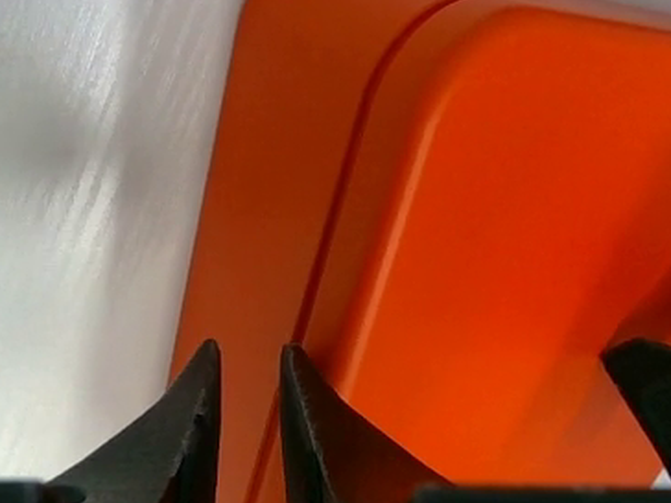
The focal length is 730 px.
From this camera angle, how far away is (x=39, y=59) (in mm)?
144

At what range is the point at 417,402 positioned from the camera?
16.0cm

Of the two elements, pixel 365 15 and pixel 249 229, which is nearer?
pixel 365 15

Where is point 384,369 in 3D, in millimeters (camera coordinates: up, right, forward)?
(-24, 10, 147)

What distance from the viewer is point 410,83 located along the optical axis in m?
0.125

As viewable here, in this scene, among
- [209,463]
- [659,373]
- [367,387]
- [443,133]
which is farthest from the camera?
[659,373]

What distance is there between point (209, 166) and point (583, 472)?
0.489ft

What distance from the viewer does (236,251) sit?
0.555 ft

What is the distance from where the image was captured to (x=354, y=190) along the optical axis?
135 millimetres

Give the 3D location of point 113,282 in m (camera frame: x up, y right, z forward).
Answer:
(-0.008, -0.057, 0.180)

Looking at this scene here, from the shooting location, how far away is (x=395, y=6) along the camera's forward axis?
13.4 cm

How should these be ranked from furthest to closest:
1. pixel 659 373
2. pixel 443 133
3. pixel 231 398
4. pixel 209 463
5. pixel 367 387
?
pixel 659 373
pixel 231 398
pixel 367 387
pixel 443 133
pixel 209 463

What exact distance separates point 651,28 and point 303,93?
7.0cm

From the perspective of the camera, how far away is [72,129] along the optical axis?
0.508 ft

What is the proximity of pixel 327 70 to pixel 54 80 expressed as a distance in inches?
2.26

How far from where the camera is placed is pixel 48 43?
0.143 m

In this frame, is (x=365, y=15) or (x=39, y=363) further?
(x=39, y=363)

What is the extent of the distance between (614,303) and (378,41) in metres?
0.098

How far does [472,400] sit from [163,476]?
10.8 cm

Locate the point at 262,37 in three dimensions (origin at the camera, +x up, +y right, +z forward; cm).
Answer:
(4.6, -1.6, 15.7)

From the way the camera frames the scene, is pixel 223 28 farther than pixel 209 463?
Yes

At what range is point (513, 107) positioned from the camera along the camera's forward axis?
0.132 m

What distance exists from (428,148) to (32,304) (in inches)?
4.12
